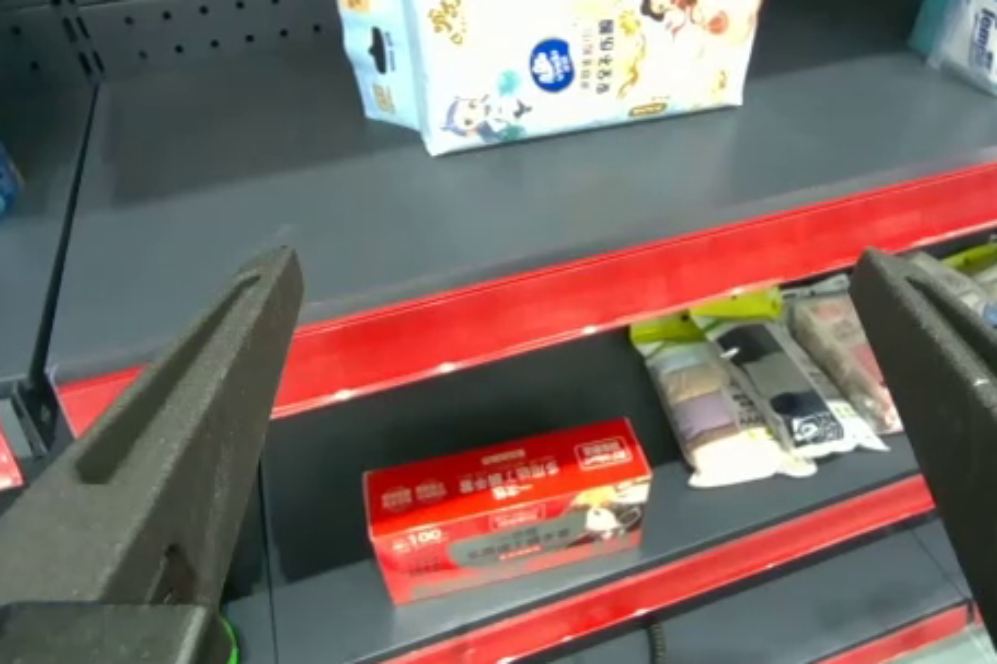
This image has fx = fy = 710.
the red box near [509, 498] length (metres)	0.232
